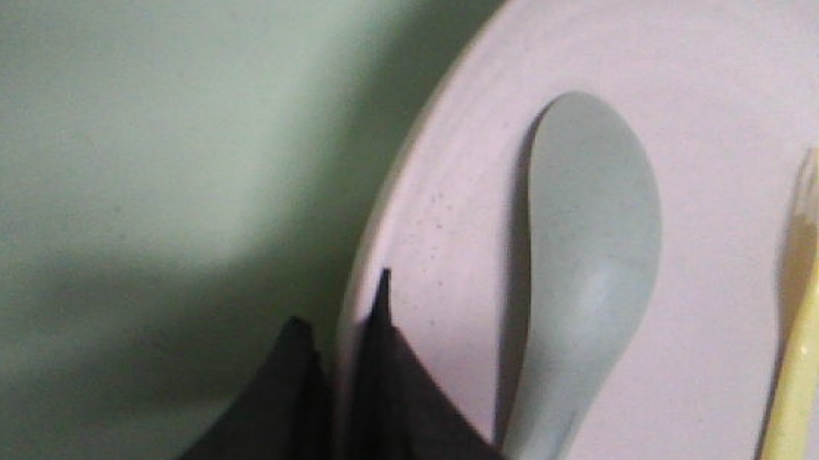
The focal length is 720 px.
(1) The small grey-green spoon at (594, 215) length? Use meters. Number only.
Solution: 0.077
(2) How far away does the plate at (677, 13) sit from the point where this was shot? Use meters. Number only.
Solution: 0.185
(3) Estimate depth: the small grey-green spoon at (594, 215). Use meters. Number only.
Solution: 0.162
